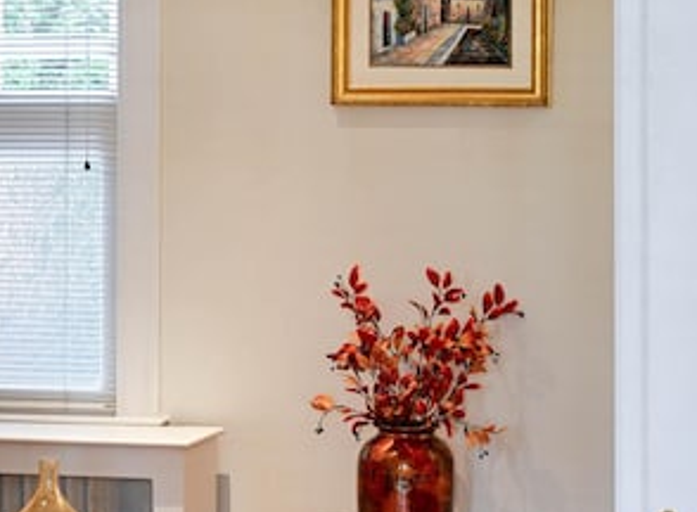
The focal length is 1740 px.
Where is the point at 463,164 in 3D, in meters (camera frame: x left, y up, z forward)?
(-0.38, 0.30, 5.69)

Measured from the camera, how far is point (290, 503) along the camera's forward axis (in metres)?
5.81

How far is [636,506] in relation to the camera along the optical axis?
2217mm

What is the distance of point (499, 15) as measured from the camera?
18.6ft

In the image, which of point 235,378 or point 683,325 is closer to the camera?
point 683,325

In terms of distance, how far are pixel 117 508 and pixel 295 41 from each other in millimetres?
1653

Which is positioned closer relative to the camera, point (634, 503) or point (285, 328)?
point (634, 503)

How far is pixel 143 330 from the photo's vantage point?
5.88 metres

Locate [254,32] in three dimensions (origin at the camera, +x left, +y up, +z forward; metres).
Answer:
(0.31, 0.75, 5.85)

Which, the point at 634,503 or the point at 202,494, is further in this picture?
the point at 202,494

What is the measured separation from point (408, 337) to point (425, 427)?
0.30 m

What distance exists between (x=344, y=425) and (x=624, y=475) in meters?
3.59

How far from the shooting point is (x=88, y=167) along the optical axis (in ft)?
19.5

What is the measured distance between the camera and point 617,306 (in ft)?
7.34

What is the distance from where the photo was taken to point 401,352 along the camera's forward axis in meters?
5.52

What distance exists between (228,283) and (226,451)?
570mm

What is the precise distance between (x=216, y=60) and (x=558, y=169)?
121cm

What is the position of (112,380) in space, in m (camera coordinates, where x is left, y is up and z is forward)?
(0.81, -0.43, 5.94)

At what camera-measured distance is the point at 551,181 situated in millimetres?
5647

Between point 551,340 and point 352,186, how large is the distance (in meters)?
0.83

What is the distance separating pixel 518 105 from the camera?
18.5 feet
